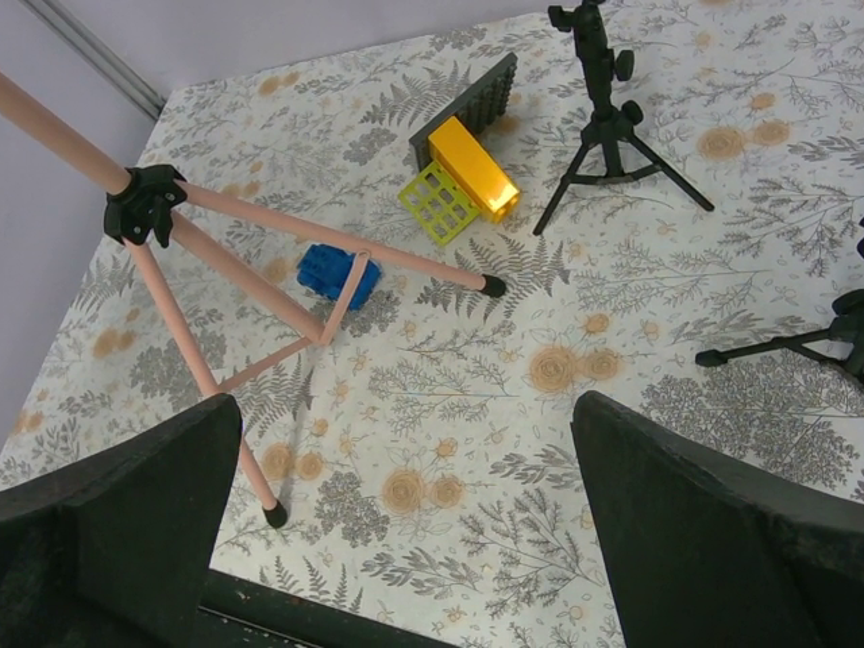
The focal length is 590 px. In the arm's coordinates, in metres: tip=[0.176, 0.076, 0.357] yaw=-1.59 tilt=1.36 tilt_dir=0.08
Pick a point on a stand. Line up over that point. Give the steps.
Stand: at (151, 189)
Going straight down, the gripper lands at: (609, 547)
Error right in the image ≈ -0.220 m
Error up in the image ≈ 0.205 m
Image right, in the arm's axes = (cos(yaw), sin(yaw)) = (cos(-1.59), sin(-1.59)) = (-0.019, -1.000)
Image up, in the arm's axes = (-sin(yaw), cos(yaw)) = (1.000, -0.019)
Move = error right × image right + error up × image up = -0.220 × (-0.019, -1.000) + 0.205 × (1.000, -0.019) = (0.209, 0.216) m
Target = tip + move = (0.176, 0.076) + (0.209, 0.216) = (0.385, 0.292) m
Length of the move = √(0.209² + 0.216²) = 0.301 m
Lined up before moving (within 0.02 m)? 0.301 ≥ 0.02, so no
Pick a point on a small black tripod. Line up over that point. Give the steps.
Small black tripod: at (612, 124)
Going straight down, the gripper lands at: (609, 547)
Error right in the image ≈ 0.064 m
Error up in the image ≈ 0.323 m
Image right, in the arm's axes = (cos(yaw), sin(yaw)) = (cos(-1.59), sin(-1.59)) = (-0.019, -1.000)
Image up, in the arm's axes = (-sin(yaw), cos(yaw)) = (1.000, -0.019)
Move = error right × image right + error up × image up = 0.064 × (-0.019, -1.000) + 0.323 × (1.000, -0.019) = (0.322, -0.070) m
Target = tip + move = (0.176, 0.076) + (0.322, -0.070) = (0.498, 0.006) m
Length of the move = √(0.322² + (-0.070)²) = 0.330 m
Lined up before moving (within 0.02 m)? 0.330 ≥ 0.02, so no
